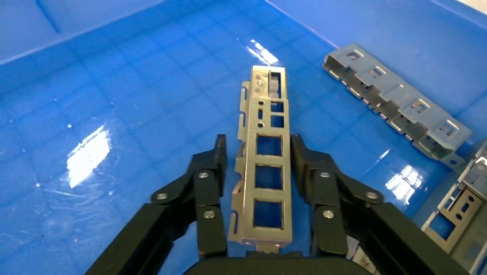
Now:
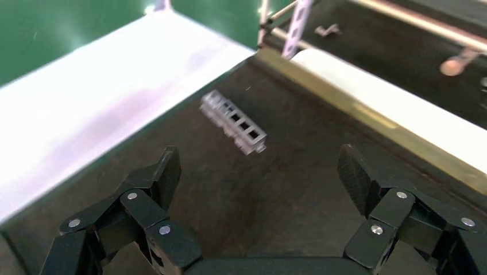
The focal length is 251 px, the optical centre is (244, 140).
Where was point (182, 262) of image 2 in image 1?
on the gripper
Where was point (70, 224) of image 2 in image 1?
on the gripper
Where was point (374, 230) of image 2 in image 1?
on the gripper
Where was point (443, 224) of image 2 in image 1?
on the gripper
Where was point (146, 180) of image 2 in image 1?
on the gripper
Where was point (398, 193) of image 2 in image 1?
on the gripper
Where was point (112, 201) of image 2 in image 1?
on the gripper
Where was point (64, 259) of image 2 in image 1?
on the gripper
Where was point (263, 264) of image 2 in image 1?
on the gripper
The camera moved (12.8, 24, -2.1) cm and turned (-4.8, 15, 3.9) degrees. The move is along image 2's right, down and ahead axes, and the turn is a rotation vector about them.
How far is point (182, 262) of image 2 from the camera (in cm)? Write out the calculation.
Match in image 1: it moves with the camera, so can't triangulate
Depth ≈ 7.2 cm
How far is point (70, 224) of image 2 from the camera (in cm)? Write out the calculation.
Match in image 1: it moves with the camera, so can't triangulate
Depth ≈ 9.0 cm
